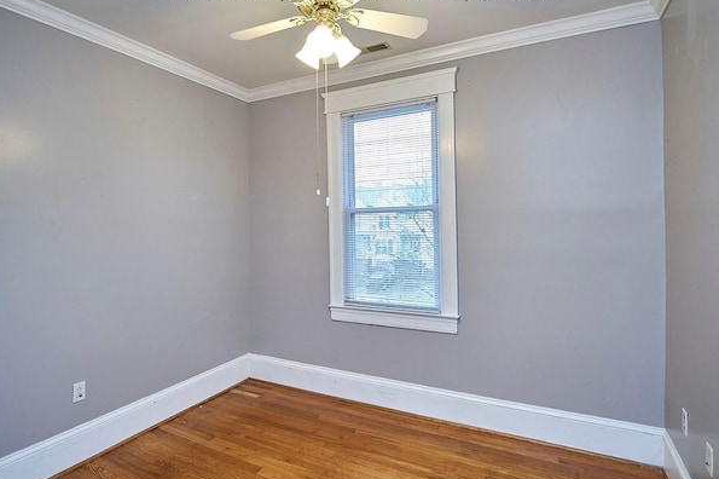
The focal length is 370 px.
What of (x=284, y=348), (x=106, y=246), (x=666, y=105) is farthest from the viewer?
(x=284, y=348)

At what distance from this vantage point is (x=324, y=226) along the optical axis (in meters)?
3.04

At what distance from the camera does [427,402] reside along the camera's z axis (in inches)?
104

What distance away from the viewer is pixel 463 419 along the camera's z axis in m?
2.53

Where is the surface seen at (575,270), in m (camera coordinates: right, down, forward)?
(1.32, 0.19, 2.23)

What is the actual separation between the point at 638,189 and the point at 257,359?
3133 mm

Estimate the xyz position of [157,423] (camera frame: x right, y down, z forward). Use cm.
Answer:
(-141, 129, 258)

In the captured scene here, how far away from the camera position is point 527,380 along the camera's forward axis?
2.36 metres

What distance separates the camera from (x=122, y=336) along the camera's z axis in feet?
7.92

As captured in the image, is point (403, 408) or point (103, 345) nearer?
point (103, 345)

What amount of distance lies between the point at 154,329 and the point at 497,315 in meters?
2.38

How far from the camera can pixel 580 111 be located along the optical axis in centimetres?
221

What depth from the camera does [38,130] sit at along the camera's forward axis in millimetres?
2010

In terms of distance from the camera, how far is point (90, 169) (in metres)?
2.24

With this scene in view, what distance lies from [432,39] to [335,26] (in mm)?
1015

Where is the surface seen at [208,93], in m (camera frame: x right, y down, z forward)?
(-1.23, -1.19, 3.02)

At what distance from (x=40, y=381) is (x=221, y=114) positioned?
2.23m

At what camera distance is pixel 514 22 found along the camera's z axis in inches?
87.3

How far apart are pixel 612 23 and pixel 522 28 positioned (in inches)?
18.7

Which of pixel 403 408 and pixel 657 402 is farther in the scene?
pixel 403 408

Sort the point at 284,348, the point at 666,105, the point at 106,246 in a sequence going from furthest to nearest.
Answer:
the point at 284,348
the point at 106,246
the point at 666,105

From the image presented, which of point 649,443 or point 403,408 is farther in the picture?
point 403,408

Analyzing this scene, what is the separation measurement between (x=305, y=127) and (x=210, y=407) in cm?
236
